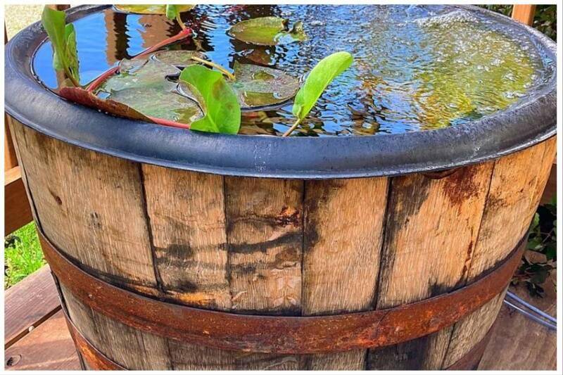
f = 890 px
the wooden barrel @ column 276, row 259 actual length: 59.6 centimeters.
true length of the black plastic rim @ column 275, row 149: 62.2 centimeters.
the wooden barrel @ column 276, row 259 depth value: 107.9 centimeters.
